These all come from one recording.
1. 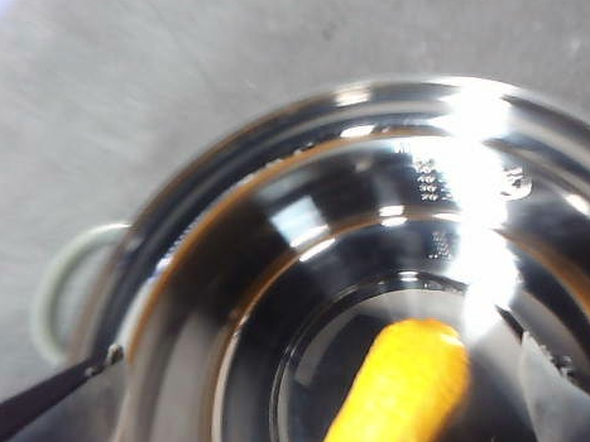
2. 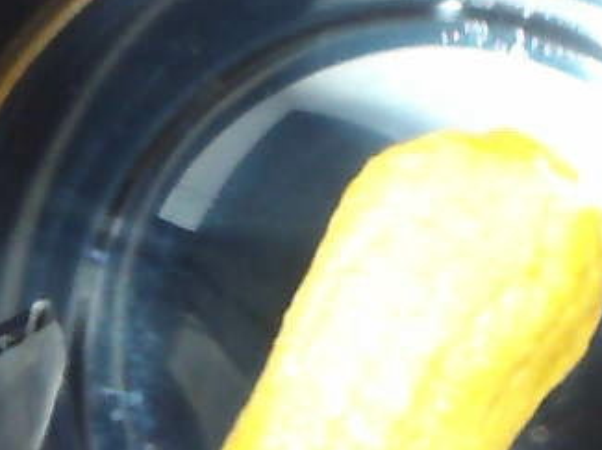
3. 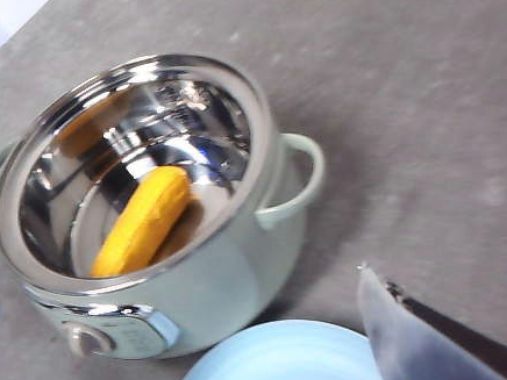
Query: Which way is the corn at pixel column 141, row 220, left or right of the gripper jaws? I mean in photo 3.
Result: Left
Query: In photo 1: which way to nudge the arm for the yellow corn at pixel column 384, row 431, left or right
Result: Right
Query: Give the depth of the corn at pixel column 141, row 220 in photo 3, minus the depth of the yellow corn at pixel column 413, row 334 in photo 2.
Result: 33.2 centimetres
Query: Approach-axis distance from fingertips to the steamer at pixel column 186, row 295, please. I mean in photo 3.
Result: 19.1 centimetres
